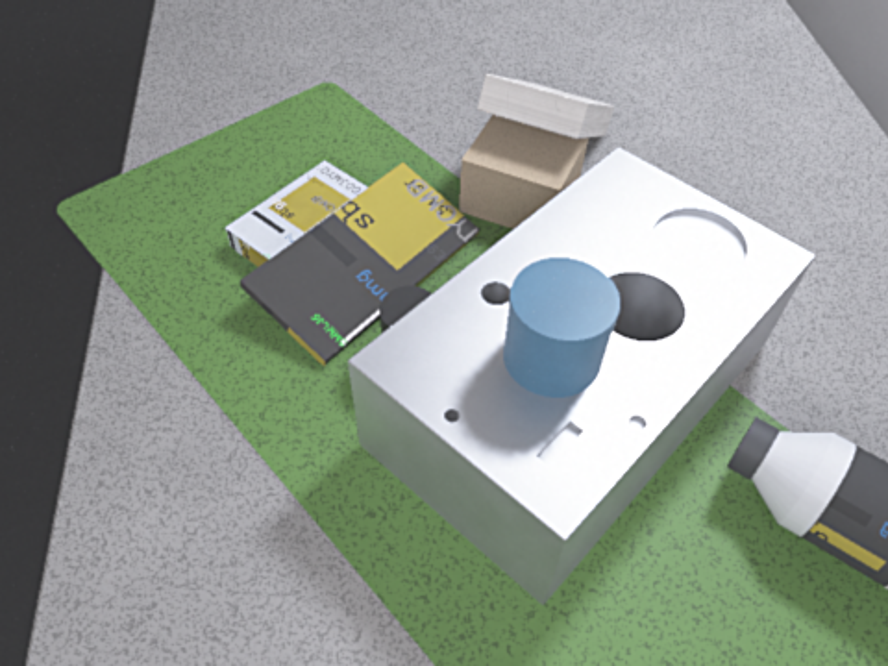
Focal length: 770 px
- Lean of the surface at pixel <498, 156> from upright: 90 degrees
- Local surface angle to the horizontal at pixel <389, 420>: 90 degrees
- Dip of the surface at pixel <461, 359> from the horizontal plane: 0 degrees
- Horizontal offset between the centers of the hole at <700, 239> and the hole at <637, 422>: 12.5 centimeters
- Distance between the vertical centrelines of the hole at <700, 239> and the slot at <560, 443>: 15.2 centimeters
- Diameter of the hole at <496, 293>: 1.6 centimeters
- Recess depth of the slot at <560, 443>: 0.4 centimeters
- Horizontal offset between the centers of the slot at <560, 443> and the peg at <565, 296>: 4.7 centimeters
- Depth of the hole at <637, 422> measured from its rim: 0.4 centimeters
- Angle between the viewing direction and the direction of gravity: 38 degrees
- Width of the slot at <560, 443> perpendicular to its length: 0.8 centimeters
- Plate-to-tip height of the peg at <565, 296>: 4.3 centimeters
